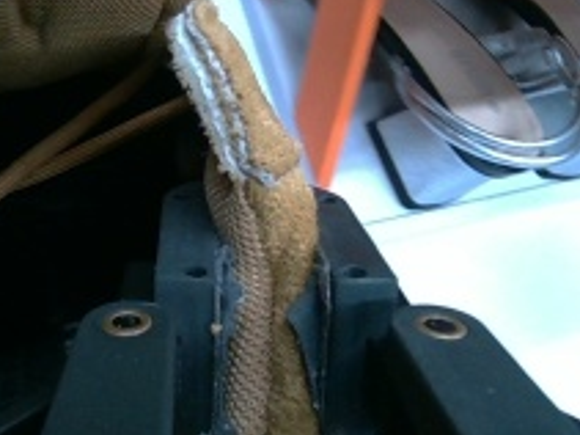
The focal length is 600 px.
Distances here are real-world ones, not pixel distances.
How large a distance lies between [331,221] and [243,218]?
0.63 inches

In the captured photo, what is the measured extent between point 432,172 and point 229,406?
8.90 inches

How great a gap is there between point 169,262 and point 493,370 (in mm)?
42

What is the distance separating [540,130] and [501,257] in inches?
3.19

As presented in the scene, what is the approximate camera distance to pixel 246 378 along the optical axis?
0.08m

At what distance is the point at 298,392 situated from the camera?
0.08 m

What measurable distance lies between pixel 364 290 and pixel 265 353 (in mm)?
16

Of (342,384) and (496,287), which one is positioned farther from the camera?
(496,287)

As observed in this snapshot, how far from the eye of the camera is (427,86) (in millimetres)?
275

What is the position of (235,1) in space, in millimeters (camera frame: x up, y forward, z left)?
(110, 302, 28)

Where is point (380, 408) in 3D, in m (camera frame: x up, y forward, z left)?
(-0.025, 0.081, -0.011)

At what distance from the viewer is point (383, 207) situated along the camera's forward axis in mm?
302

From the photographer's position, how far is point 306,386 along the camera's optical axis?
0.278ft

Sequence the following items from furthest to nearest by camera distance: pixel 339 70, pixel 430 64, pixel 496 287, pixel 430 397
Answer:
pixel 496 287, pixel 430 64, pixel 339 70, pixel 430 397

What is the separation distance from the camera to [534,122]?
0.942ft

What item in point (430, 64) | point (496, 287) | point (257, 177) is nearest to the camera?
point (257, 177)

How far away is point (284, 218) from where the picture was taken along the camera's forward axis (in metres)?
0.09

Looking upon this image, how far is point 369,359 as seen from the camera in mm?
83

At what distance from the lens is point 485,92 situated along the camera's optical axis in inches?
11.12

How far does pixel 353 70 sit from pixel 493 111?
71mm

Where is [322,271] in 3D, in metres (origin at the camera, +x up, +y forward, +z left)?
(-0.008, 0.086, -0.004)

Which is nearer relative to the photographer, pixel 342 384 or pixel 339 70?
pixel 342 384

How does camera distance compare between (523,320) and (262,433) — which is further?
(523,320)
